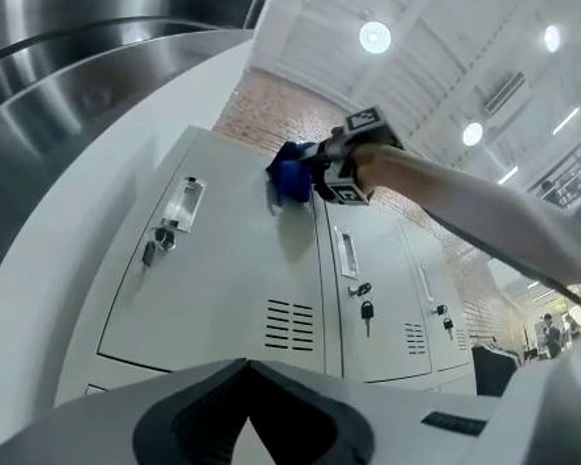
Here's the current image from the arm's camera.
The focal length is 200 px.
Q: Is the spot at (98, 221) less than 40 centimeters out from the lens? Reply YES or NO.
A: YES
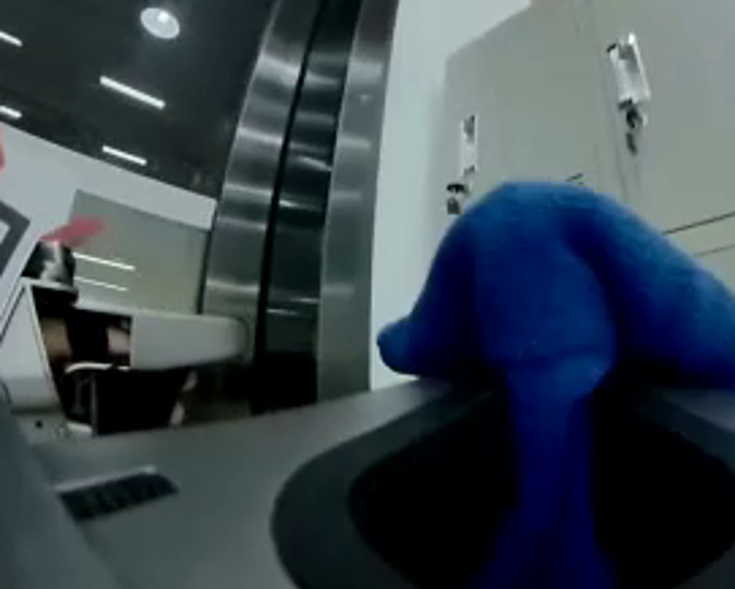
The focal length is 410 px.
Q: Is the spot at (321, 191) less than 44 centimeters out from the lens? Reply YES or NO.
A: NO
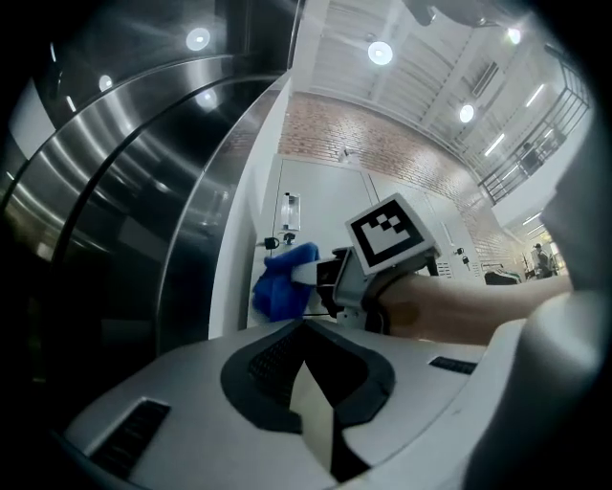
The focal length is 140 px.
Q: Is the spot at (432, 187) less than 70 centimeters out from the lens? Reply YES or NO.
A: NO
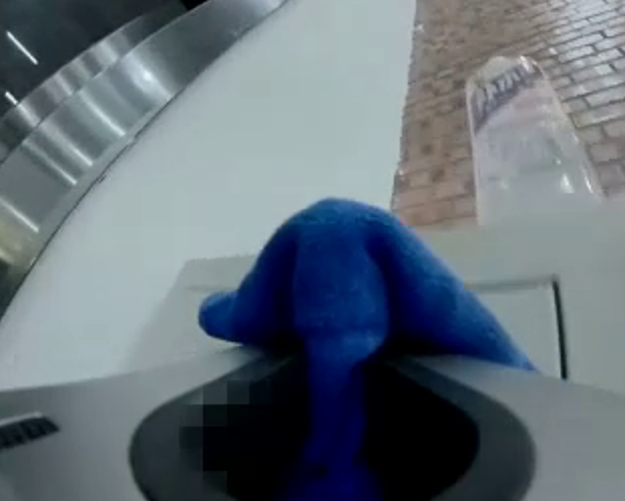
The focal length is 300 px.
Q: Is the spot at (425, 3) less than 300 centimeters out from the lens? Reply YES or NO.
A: YES
